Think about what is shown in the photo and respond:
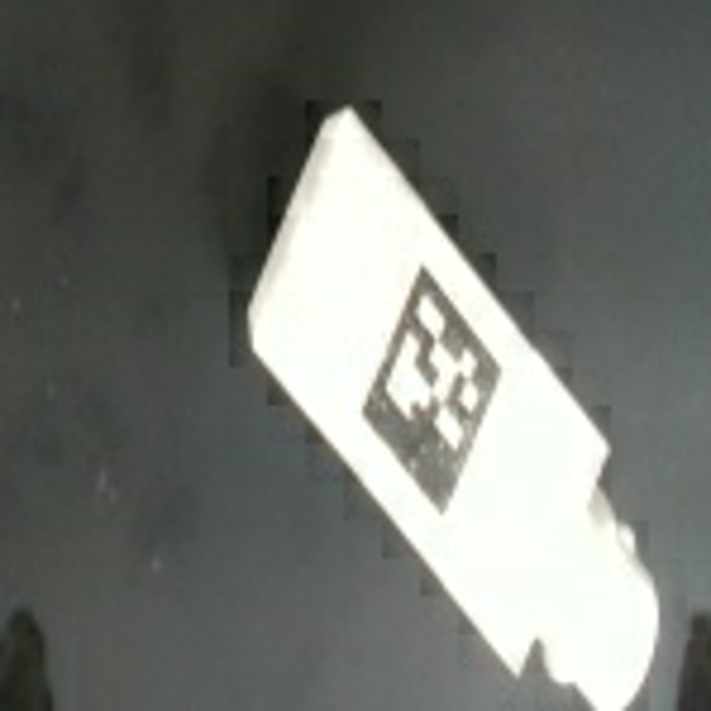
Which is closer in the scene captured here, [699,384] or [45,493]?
[45,493]

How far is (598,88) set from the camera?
17.2cm

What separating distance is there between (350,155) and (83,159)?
5.9cm

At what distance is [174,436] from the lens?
162 mm

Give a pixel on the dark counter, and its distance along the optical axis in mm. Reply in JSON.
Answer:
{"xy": [11, 188], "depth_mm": 152}

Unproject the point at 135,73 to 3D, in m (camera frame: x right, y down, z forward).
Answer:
(-0.046, -0.033, 0.154)

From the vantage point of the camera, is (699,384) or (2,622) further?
(699,384)

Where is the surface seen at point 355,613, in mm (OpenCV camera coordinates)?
(0, 32, 171)

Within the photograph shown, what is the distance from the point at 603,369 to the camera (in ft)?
0.583

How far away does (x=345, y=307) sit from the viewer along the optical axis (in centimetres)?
13.6

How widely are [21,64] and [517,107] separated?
0.106 metres

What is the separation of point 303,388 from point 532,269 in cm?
6.4

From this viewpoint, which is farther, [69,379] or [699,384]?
[699,384]

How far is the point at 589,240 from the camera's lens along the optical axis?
0.573ft

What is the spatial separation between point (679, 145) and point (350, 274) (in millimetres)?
87

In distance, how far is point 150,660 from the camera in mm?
164

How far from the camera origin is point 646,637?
167 millimetres

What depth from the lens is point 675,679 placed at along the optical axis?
187 mm
